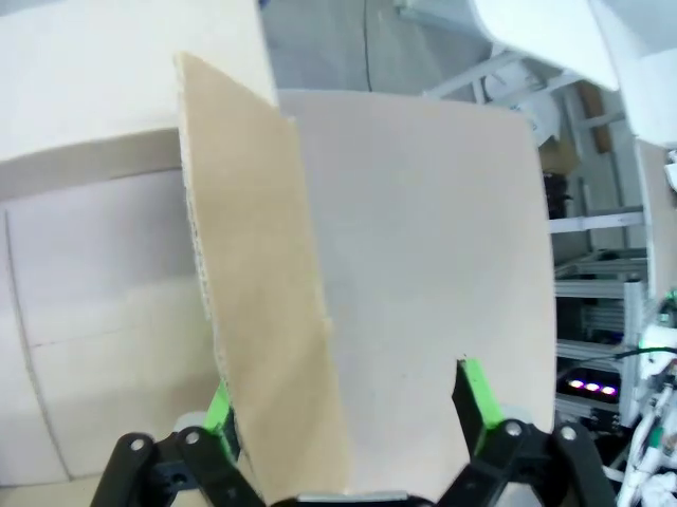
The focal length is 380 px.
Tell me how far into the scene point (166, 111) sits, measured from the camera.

19.9 cm from the camera.

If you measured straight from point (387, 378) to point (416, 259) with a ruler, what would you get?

About 12.8 cm apart.

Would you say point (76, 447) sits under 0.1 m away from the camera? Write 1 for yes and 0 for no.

0

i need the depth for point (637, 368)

Estimated at 106.7 cm.

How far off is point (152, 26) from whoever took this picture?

It's about 19.6 cm away.

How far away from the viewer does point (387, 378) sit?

The depth is 38.0 cm.

